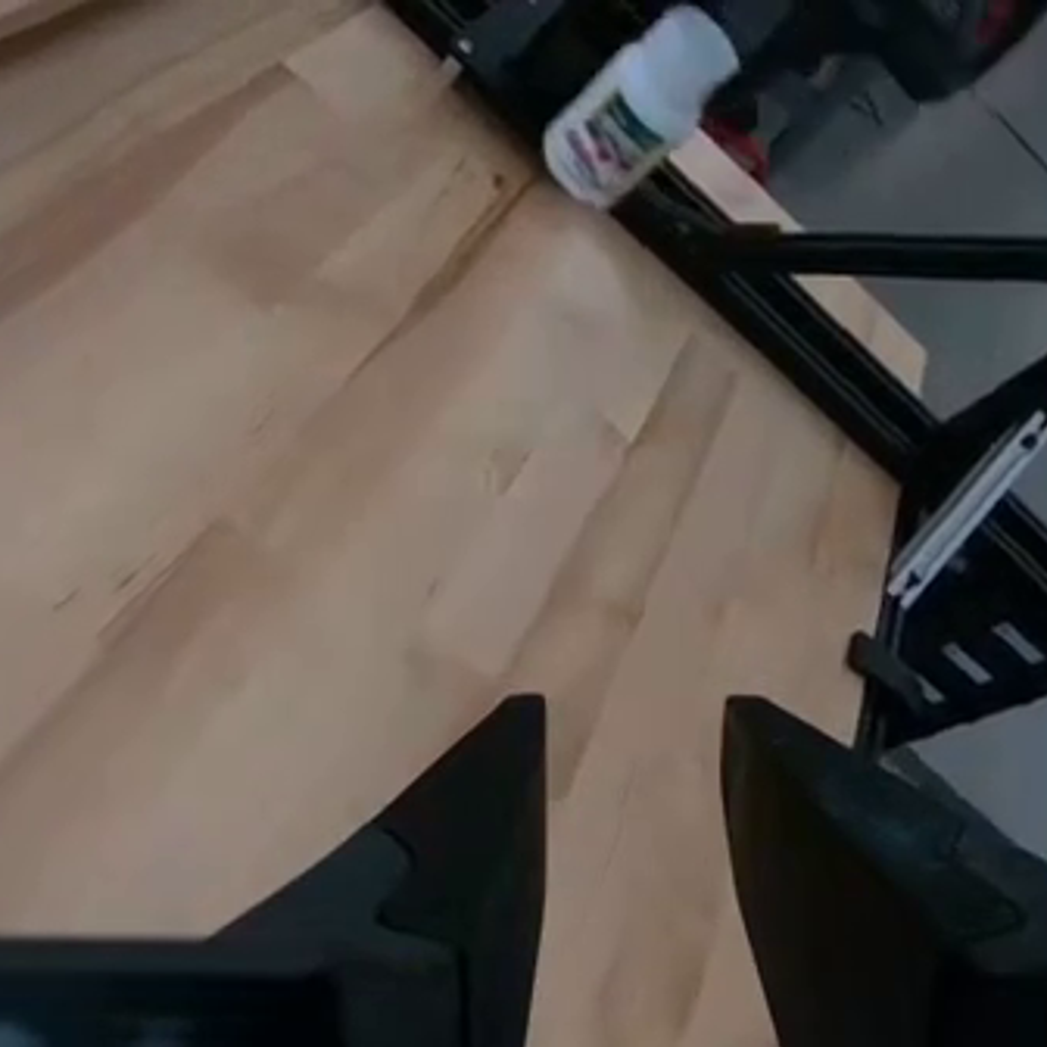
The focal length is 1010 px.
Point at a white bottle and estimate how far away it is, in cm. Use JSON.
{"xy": [631, 113], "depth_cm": 47.5}
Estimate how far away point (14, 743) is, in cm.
32.4
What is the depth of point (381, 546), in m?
0.441
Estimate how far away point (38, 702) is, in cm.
33.3
